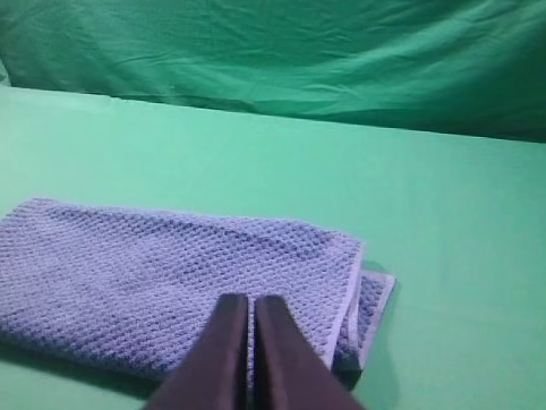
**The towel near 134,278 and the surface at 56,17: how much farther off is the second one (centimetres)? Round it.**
41 centimeters farther.

